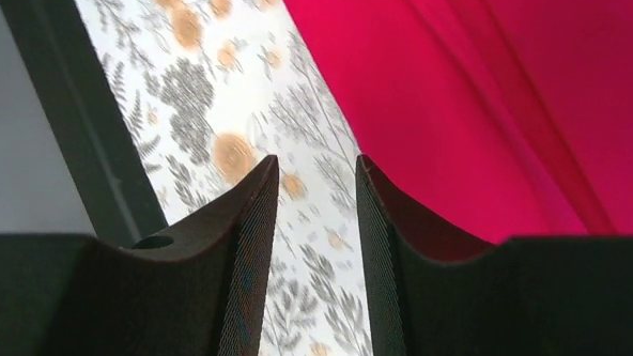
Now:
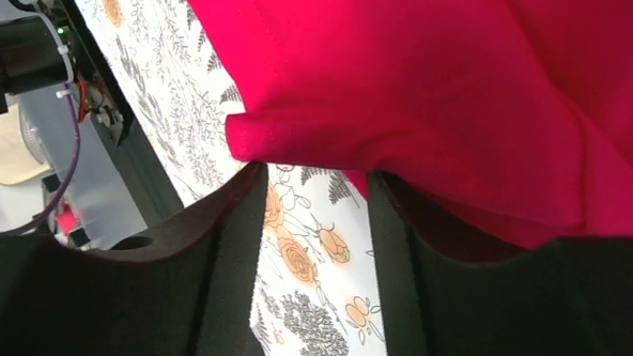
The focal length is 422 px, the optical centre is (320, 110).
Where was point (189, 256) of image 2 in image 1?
on the gripper
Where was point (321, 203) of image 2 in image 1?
out of view
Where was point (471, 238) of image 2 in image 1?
on the gripper
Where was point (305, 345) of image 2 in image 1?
[175, 111]
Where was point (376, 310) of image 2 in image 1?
[241, 45]
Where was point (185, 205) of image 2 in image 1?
[82, 15]
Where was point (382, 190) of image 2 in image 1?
on the gripper
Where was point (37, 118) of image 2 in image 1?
out of view
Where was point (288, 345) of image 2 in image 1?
[159, 121]
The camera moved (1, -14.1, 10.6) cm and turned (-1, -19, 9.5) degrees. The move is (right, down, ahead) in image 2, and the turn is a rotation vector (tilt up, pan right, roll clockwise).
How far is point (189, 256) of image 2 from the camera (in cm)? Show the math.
Match in image 1: it moves with the camera, so can't triangulate
Estimated depth ≈ 6.5 cm
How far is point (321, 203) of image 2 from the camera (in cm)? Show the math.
Match in image 1: out of view, so can't triangulate
Estimated depth ≈ 19.5 cm
